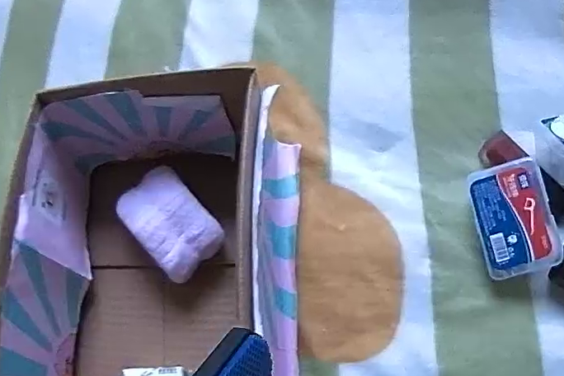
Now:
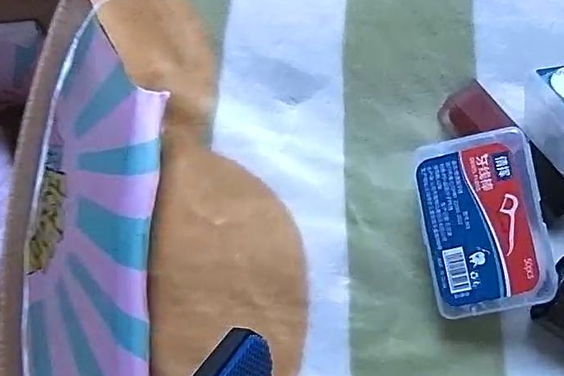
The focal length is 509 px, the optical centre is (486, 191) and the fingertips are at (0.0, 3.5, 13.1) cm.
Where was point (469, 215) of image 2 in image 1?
[505, 212]
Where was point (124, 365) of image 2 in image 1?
[282, 321]
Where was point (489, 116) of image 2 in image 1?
[512, 152]
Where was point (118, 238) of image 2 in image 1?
[275, 239]
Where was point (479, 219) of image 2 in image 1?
[511, 215]
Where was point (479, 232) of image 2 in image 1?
[512, 222]
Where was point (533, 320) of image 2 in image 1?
[551, 279]
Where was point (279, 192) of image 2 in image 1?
[379, 207]
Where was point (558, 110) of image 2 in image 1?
[556, 145]
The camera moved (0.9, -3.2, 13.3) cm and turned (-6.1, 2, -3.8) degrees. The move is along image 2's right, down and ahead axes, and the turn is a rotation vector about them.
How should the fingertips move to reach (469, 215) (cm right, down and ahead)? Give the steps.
Match in image 1: (505, 212)
Lens distortion: small
Corrected for the turn = (505, 212) rotated by (6.1, -2, 3.8) degrees = (488, 158)
Shift in y = 158 − 215 = -57 px
Pixels from centre = 158 − 191 = -33 px
Depth = (focal length × move down − pixels from centre × move ahead) ÷ shift = (509 × (-3.2) − (-33) × 13.3) ÷ (-57) = (-1628.8 − (-438.9)) ÷ (-57) = -1189.9 ÷ (-57) = 20.9 cm
Right of the camera = (x − centre x) × depth ÷ focal length = (469 − 486) × 20.9 ÷ 509 = -0.7 cm
Down from the camera = (y − centre y) × depth ÷ focal length = (215 − 191) × 20.9 ÷ 509 = 1.0 cm
Offset = (right, down, depth) − fingertips = (-0.7, 1.0, 20.9) − (0.0, 3.5, 13.1) = (-0.7, -2.5, 7.8) cm
Between the fingers? no
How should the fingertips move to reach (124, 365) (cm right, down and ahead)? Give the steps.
Match in image 1: (282, 321)
Lens distortion: too large to triangulate
Depth by eye ≈ 16.4 cm
Right of the camera ≈ -15.2 cm
Down from the camera ≈ 7.3 cm
Offset = (right, down, depth) − fingertips = (-15.2, 7.3, 16.4) − (0.0, 3.5, 13.1) = (-15.2, 3.8, 3.3) cm
Between the fingers? no
